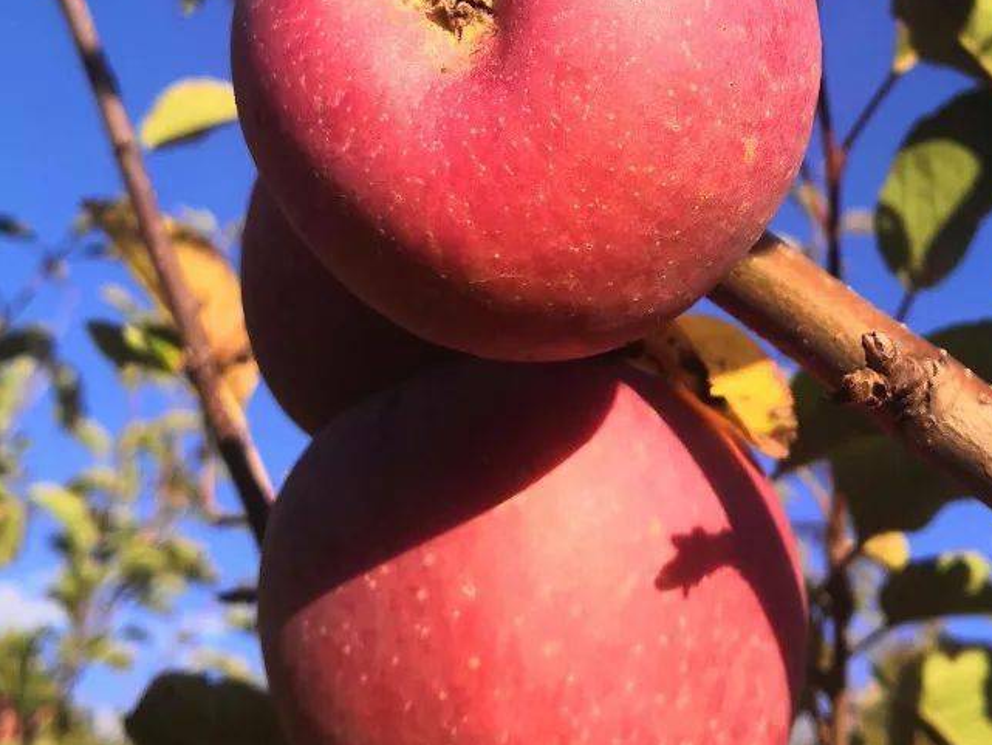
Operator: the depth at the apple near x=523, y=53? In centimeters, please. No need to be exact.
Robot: 22
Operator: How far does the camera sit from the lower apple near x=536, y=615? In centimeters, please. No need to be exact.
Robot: 24
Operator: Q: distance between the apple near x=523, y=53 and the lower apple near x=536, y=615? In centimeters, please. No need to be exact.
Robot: 8
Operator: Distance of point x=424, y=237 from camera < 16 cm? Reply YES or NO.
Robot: NO
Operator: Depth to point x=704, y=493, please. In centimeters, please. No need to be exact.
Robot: 26
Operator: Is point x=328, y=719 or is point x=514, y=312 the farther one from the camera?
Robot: point x=328, y=719
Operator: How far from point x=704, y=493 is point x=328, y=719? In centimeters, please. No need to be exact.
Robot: 7
